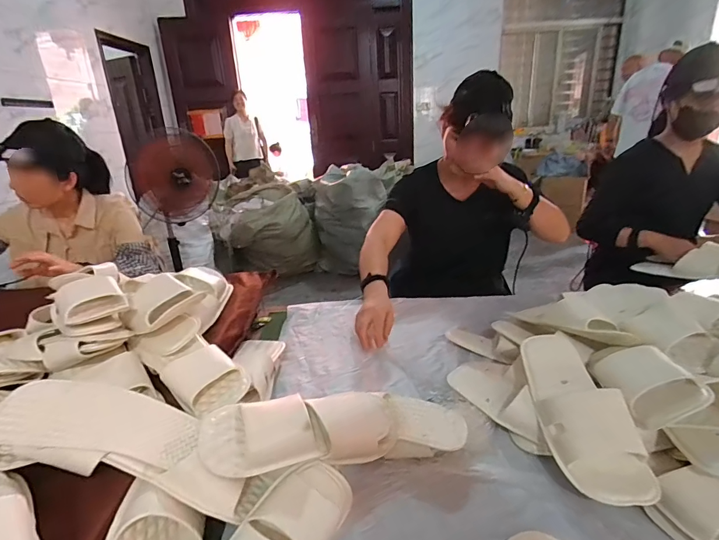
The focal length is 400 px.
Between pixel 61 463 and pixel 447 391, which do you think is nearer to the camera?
pixel 61 463

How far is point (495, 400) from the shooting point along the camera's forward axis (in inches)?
27.64

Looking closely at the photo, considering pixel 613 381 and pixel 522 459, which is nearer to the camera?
pixel 522 459

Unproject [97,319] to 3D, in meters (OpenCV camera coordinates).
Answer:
(-0.432, 0.081, 0.660)

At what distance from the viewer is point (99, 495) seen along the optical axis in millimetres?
465

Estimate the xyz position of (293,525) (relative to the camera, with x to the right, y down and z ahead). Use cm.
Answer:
(-7.7, 29.7, 46.8)

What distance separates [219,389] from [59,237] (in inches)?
38.60

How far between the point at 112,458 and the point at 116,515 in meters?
0.063

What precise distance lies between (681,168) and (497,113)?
938 millimetres

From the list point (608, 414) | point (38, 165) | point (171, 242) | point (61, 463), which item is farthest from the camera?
point (171, 242)

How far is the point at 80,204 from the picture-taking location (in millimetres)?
1234

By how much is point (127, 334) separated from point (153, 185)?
1949 mm

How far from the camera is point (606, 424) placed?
56.5cm

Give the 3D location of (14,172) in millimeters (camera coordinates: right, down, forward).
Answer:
(-898, -254, 1043)

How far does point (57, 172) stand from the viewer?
1163 mm

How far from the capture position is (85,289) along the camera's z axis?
688mm

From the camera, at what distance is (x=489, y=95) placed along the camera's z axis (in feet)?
3.288

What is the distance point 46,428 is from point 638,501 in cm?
73.3

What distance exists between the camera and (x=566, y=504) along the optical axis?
1.789 ft

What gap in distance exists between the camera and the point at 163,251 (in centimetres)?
245.6

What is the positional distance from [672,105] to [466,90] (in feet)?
3.156

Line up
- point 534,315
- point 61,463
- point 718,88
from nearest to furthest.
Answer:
point 61,463, point 534,315, point 718,88

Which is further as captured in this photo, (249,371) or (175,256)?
(175,256)
